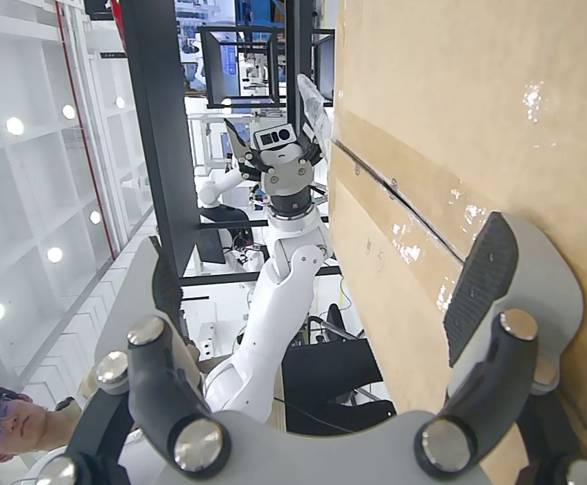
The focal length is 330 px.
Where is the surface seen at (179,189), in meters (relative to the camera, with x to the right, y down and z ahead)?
(-0.296, -0.124, 0.882)

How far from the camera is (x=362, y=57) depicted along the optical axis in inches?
8.10

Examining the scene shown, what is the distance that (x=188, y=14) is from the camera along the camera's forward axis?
3.309 metres

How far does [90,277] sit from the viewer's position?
5.179m

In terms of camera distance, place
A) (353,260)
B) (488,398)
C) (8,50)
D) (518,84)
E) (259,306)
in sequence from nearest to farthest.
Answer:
(488,398)
(518,84)
(353,260)
(259,306)
(8,50)

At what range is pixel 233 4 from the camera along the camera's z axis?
3.216m

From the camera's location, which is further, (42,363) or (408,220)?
(42,363)

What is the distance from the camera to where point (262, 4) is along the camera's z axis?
3177 millimetres

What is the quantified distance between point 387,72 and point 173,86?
2.668 ft

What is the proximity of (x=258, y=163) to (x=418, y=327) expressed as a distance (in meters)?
0.313

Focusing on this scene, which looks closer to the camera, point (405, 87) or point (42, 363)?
point (405, 87)

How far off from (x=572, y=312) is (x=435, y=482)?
50 mm

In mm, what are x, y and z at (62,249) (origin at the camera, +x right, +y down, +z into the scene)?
(-3040, 105, 4738)

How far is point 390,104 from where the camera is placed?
6.71 inches

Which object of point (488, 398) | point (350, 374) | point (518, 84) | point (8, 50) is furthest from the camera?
point (8, 50)

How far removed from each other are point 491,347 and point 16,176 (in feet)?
16.653

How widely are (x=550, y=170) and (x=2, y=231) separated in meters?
4.929

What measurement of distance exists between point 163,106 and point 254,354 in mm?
586

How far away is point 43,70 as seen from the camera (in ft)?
13.938

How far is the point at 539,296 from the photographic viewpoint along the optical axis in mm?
72

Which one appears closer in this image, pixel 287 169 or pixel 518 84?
pixel 518 84

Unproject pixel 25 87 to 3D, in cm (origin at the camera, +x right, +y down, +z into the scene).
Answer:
(-318.2, -180.2, 399.6)

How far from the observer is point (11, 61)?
3.768m
